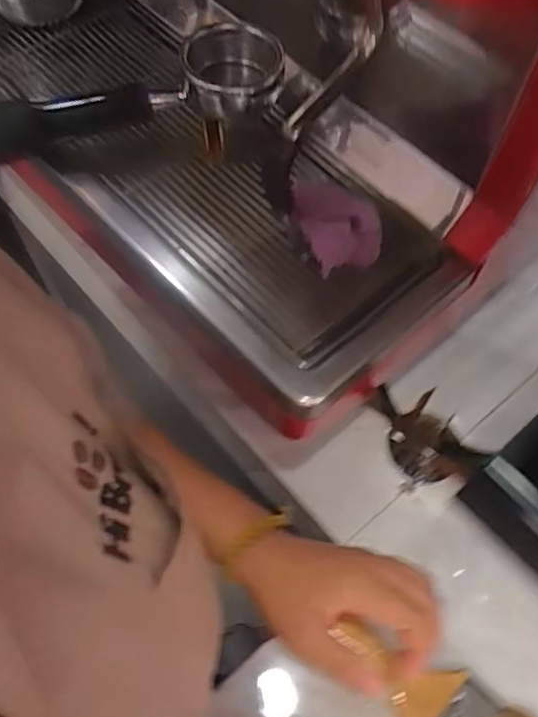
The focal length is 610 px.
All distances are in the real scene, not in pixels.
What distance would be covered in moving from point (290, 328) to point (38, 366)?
17.1 centimetres

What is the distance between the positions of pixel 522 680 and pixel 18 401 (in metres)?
0.41

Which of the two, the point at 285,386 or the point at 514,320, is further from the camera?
the point at 514,320

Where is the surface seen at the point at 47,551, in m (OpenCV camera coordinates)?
(-0.089, 0.078, 0.242)

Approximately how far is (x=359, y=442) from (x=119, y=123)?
316mm

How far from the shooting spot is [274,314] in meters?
0.41

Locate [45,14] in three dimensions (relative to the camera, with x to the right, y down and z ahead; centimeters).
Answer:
(-18.4, -28.3, 53.5)

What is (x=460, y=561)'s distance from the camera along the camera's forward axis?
19.19 inches

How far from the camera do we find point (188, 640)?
1.028 feet

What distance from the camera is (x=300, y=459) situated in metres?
0.53

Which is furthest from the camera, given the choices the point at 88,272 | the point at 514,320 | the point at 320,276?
the point at 88,272

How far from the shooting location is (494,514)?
0.47m

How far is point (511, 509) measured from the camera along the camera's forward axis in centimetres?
46.0

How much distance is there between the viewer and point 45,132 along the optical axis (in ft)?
1.48

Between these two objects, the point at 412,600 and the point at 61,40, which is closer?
the point at 412,600

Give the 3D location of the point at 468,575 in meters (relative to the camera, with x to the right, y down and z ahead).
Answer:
(0.164, 0.178, 0.481)

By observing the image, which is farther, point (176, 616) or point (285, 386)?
point (285, 386)

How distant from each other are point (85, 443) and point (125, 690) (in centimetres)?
11.5

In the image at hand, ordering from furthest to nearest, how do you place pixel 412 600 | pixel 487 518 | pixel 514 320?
1. pixel 514 320
2. pixel 487 518
3. pixel 412 600

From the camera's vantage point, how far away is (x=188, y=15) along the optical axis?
63.8 centimetres

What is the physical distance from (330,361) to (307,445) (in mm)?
169

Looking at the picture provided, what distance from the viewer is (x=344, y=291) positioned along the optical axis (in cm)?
41.5

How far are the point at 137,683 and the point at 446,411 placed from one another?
0.38 meters
